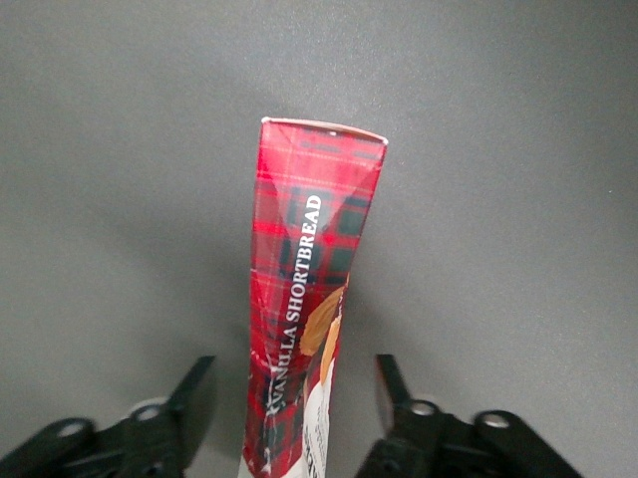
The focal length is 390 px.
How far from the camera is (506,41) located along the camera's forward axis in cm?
21.8

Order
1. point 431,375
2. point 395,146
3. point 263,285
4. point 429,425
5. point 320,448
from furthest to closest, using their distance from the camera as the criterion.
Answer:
point 431,375
point 395,146
point 320,448
point 263,285
point 429,425

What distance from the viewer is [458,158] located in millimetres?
228

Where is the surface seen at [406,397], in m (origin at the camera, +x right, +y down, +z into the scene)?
(0.027, 0.048, 0.121)

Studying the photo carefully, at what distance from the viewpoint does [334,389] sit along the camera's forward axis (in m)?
0.250

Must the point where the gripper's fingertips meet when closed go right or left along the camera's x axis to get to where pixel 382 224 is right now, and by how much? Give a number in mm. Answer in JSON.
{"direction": "right", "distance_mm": 49}

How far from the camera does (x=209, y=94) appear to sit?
22.4cm

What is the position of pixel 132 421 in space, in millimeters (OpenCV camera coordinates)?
(-53, 50, 108)

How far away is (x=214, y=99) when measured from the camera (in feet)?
0.735

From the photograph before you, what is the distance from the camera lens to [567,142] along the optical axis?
0.741 feet

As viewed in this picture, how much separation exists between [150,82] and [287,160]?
0.150 metres

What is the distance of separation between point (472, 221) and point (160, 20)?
0.215 m

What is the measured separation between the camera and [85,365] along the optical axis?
9.80 inches

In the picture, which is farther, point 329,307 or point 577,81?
point 577,81

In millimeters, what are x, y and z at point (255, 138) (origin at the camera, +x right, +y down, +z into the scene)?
(-39, -62, 227)

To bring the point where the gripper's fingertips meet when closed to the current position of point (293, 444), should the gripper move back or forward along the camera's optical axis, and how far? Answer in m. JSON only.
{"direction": "back", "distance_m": 0.023}

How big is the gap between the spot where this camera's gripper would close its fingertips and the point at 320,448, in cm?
7.2

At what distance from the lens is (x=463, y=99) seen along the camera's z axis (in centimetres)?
22.3

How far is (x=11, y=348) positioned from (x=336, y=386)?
0.211m

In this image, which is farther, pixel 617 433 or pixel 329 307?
pixel 617 433

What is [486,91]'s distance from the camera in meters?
0.222

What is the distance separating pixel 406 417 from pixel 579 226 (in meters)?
0.191

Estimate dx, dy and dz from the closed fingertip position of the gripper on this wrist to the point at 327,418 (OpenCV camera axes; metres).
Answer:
(0.016, 0.054, 0.071)

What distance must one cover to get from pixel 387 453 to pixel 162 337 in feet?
0.648

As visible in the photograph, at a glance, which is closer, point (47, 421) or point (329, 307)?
point (329, 307)

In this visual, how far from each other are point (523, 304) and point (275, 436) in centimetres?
18.1

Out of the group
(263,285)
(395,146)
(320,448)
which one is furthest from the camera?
(395,146)
